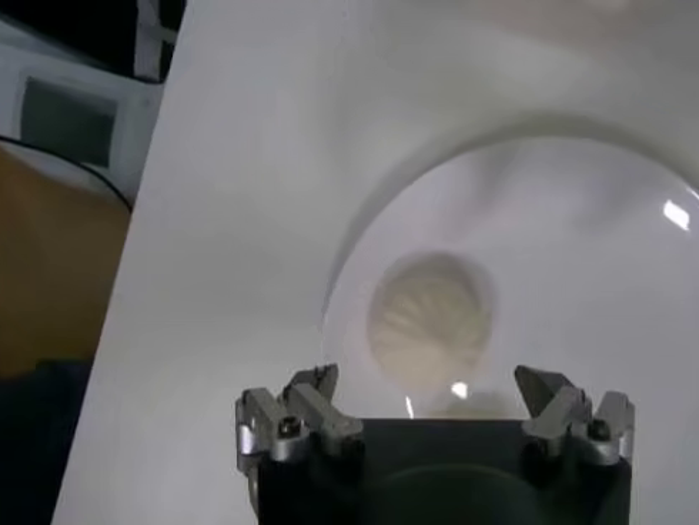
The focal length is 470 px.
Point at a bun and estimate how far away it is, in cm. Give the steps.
Location: (430, 317)
Opposite edges: (394, 271), (463, 381)
Size in pixels = √((463 - 394)² + (381 - 271)²) = 130 px
Physical size ≈ 9.4 cm
Distance from the camera = focal length × physical size / size in pixels = 470 × 9.4 / 130 = 34.0 cm
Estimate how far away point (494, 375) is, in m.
0.343
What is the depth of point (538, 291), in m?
0.340
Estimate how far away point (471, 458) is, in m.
0.149
